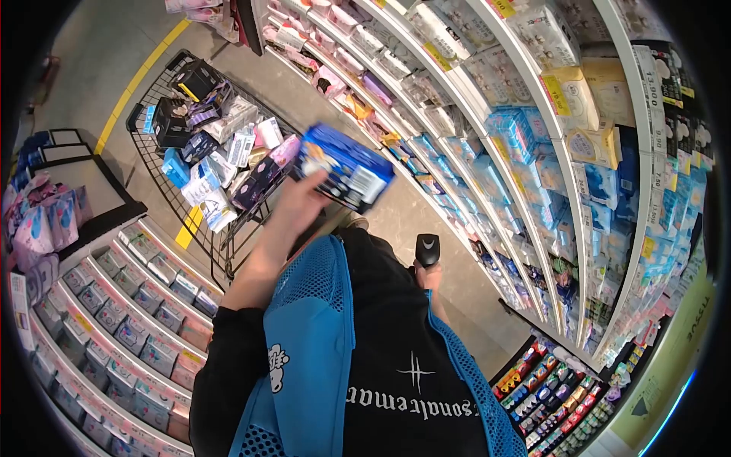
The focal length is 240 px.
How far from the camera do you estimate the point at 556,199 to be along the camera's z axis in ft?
2.061

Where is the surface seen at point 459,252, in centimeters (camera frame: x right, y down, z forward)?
(81.4, 22.4, 186.4)

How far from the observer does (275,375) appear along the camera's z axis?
0.570 feet

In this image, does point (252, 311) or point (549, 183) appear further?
point (549, 183)

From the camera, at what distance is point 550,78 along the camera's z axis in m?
0.259

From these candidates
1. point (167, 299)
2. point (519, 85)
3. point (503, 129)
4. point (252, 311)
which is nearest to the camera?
point (252, 311)

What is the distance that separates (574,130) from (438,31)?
1.179 feet

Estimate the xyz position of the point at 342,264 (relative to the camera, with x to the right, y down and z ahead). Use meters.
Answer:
(-0.036, 0.069, 0.415)

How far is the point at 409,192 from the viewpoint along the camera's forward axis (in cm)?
154.3

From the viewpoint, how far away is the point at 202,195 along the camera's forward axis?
0.588 meters

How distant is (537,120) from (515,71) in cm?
16.4

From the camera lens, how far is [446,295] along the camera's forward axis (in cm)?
202.2

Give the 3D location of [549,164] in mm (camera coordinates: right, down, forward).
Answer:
(497, -165, 468)

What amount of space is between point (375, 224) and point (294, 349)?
1370 millimetres

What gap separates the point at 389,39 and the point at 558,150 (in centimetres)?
54.7

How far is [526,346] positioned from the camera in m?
2.969

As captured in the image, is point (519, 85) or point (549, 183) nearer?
point (519, 85)

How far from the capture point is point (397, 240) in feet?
5.436

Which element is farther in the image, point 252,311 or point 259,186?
point 259,186

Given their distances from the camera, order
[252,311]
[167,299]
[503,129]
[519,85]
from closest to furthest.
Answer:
[252,311] → [519,85] → [503,129] → [167,299]

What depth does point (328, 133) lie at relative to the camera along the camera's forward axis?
33.2cm

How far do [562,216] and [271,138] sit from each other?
39.90 inches

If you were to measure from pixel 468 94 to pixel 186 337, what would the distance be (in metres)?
1.452
